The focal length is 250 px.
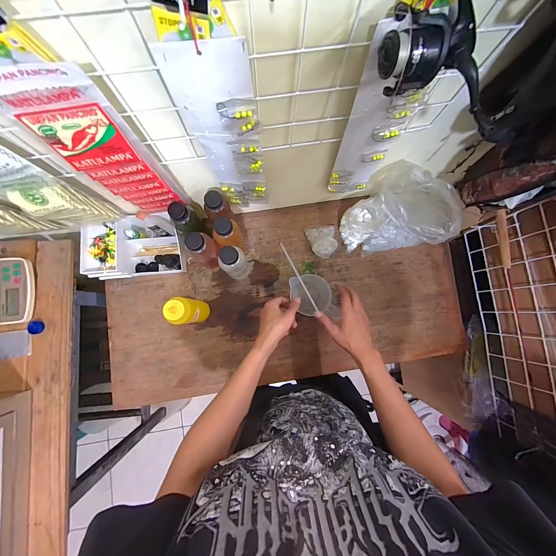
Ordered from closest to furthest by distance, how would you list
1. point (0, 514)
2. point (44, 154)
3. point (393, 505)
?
point (393, 505)
point (44, 154)
point (0, 514)

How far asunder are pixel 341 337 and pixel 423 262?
16.25 inches

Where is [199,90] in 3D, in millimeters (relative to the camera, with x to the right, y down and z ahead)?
(-96, -229, 307)

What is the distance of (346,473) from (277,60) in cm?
50.0

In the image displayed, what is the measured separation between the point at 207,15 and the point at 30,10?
162mm

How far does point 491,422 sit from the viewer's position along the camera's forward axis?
27.60 inches

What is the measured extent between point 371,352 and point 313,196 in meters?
0.447

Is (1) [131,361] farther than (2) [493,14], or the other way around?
(1) [131,361]

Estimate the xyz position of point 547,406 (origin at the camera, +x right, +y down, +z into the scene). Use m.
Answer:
(0.600, 0.287, 0.557)

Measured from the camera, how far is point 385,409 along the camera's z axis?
1.495 feet

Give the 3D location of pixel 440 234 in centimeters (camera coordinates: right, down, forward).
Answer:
(35.0, -9.4, 53.9)

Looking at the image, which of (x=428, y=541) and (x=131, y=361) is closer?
(x=428, y=541)

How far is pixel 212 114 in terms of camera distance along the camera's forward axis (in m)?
0.338

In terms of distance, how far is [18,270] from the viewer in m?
0.602

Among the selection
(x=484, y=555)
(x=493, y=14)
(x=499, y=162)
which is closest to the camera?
(x=484, y=555)

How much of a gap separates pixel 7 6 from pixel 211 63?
18.0 cm

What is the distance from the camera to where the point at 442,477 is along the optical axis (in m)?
0.374

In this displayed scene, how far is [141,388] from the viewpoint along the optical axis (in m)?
0.688

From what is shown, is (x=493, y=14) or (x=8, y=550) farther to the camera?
(x=8, y=550)

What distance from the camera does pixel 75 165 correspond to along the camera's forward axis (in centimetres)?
37.7

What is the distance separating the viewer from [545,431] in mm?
557

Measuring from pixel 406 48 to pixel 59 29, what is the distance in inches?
13.87

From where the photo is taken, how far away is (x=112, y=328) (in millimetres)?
698
